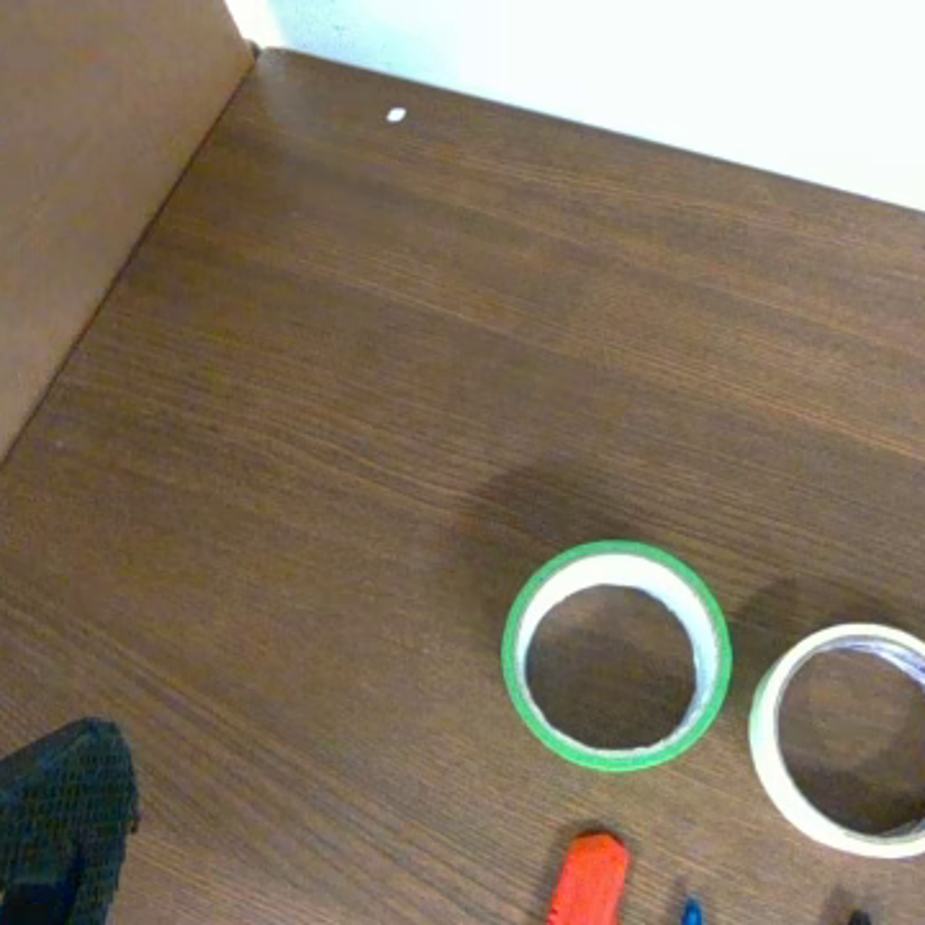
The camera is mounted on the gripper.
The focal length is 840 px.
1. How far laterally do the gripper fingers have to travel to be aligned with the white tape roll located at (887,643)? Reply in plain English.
Compared with the fingertips, the white tape roll located at (887,643) sits off to the side by 5.8 in right.
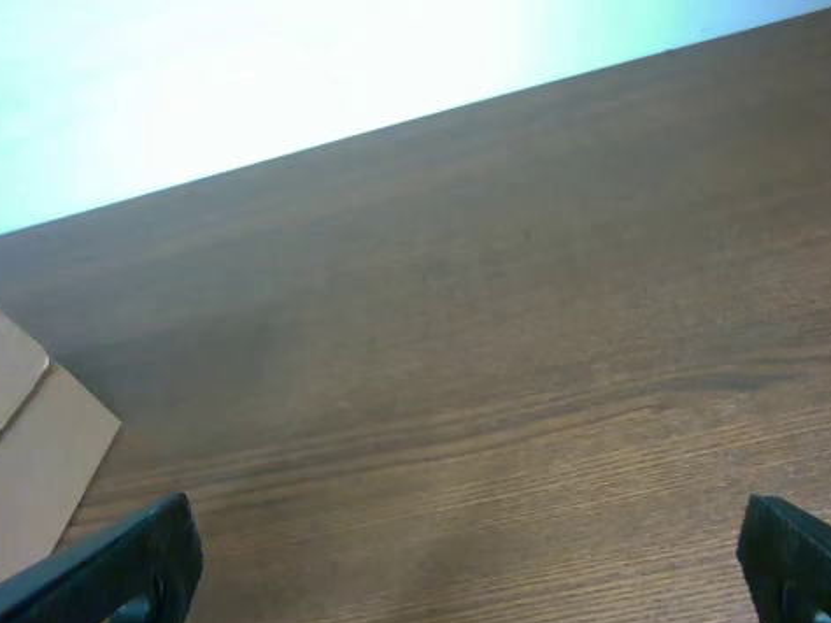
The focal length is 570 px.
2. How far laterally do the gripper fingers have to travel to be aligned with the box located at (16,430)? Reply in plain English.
Compared with the fingertips, the box located at (16,430) sits off to the side by 8.9 in left.
